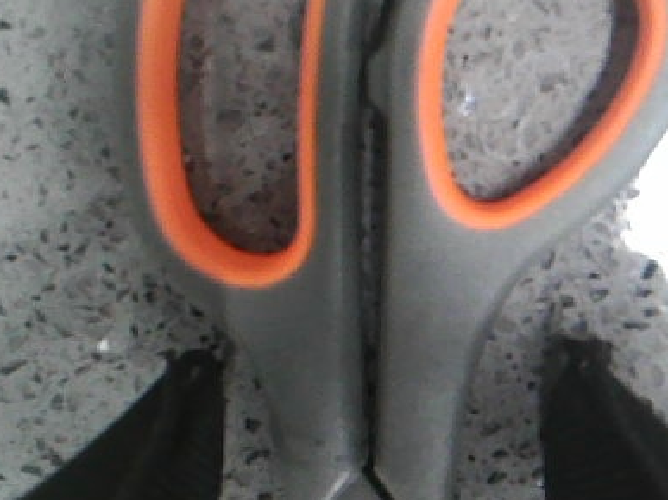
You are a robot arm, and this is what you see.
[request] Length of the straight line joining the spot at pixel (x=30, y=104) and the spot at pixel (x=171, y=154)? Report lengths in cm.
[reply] Just about 2.5 centimeters.
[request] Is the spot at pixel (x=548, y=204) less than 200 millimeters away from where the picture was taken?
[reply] yes
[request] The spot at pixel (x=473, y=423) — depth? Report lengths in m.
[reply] It's roughly 0.129 meters from the lens.
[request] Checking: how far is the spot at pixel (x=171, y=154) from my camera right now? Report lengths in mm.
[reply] I'd estimate 121 millimeters.
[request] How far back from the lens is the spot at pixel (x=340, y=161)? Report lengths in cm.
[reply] It's roughly 11.6 centimeters from the lens.
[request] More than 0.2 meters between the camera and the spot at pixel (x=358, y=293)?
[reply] no
